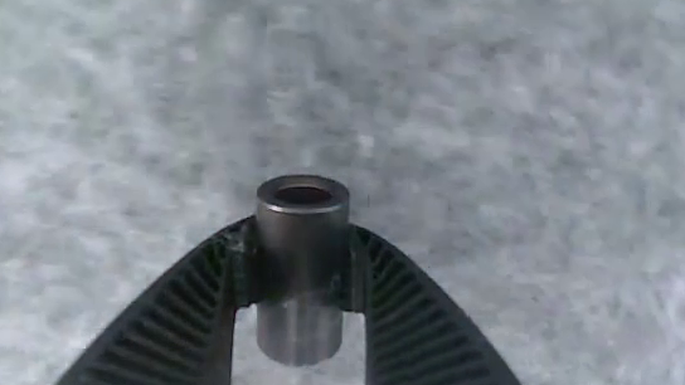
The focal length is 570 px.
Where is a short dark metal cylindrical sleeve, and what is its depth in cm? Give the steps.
Position in the image: (304, 209)
Opposite edges: (302, 175), (302, 364)
Span in the image = 364 − 175 = 189 px
Actual span ≈ 3.9 cm
Depth = focal length × actual span / span in the image = 570 × 3.9 / 189 = 11.8 cm
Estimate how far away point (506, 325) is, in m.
0.137
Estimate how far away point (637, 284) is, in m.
0.134
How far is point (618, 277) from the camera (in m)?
0.134
